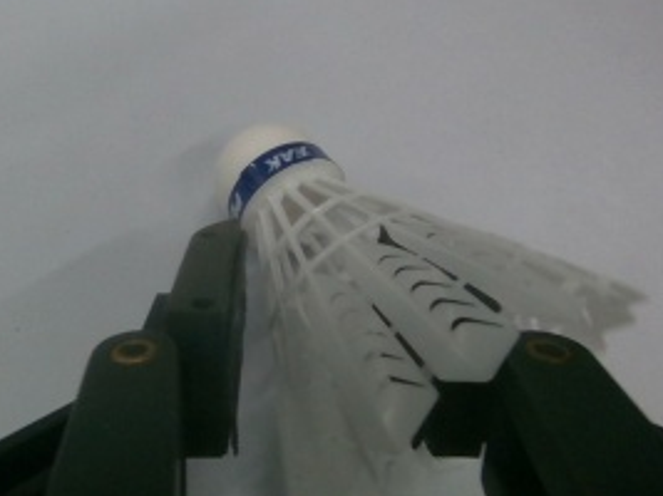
Estimate the depth separation of the spot at [1, 417] relative to the spot at [165, 353]. Answer in centimeters. No need to be exact. -> 3 cm.
Tell me which of the spot at [564, 226] and the shuttlecock near [353, 271] is more distant from the lens. -> The spot at [564, 226].
which one closer to camera, the spot at [612, 353] or the spot at [594, 90]? -> The spot at [612, 353].
How far away from the viewer does the spot at [378, 18] sit? Answer in centimeters. No need to be exact. -> 17 cm.
Depth to the spot at [127, 117], please. Answer in centimeters. No need to be exact. -> 13 cm.
How far is the shuttlecock near [353, 271] away from the spot at [378, 18]? Answer in centimeters. No need to be exact. -> 12 cm.
Estimate the real-world distance between the spot at [127, 117] and the spot at [612, 353]. Answer in centimeters. No need to be exact. -> 13 cm.
